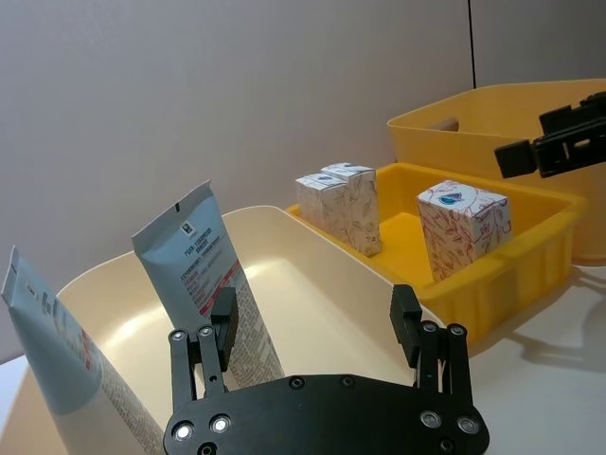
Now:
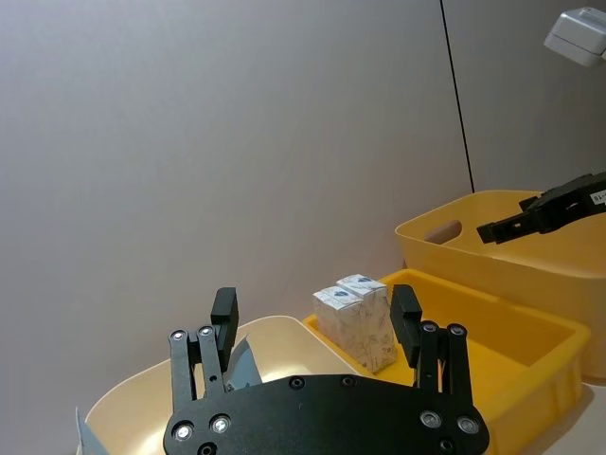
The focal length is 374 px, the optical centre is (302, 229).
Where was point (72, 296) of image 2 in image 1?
[32, 175]
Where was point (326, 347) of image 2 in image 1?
[306, 228]
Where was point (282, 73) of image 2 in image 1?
out of view
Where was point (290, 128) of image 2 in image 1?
out of view
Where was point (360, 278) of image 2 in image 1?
[346, 164]
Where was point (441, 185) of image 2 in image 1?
[440, 77]
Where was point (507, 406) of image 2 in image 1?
[494, 268]
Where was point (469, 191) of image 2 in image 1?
[470, 84]
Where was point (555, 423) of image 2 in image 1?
[539, 298]
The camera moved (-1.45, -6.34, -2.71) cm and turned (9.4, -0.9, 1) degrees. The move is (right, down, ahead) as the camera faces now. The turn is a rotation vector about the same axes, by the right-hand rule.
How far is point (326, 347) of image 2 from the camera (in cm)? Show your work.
Same point in image 1: (306, 228)
Lens distortion: small
Without the rotation = (306, 228) rotated by (-9.4, 0.9, -1) degrees = (313, 290)
Shift in y = 290 - 347 = -57 px
Pixels from centre = 290 - 229 = 61 px
Depth = (focal length * move down - pixels from centre * move ahead) / shift = (374 * (-6.34) - 61 * (-2.71)) / (-57) = (-2371.16 - (-165.31)) / (-57) = -2205.85 / (-57) = 38.7 cm
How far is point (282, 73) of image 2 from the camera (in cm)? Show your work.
Same point in image 1: out of view, so can't triangulate
Depth: about 47.2 cm
